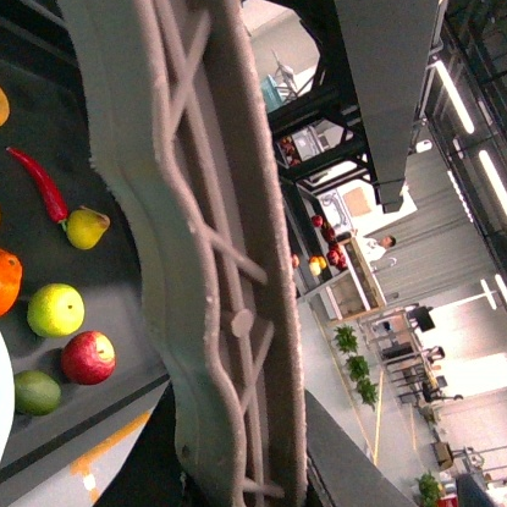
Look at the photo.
<question>Does the pear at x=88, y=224 exceed the width that fits between gripper fingers opened to 4 cm?</question>
<answer>yes</answer>
<question>Would the robot find the red apple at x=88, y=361 narrow enough for its fingers, which open to 20 cm?</question>
<answer>yes</answer>
<question>From the red apple, is the pear down or up in the frame?</question>
<answer>up</answer>
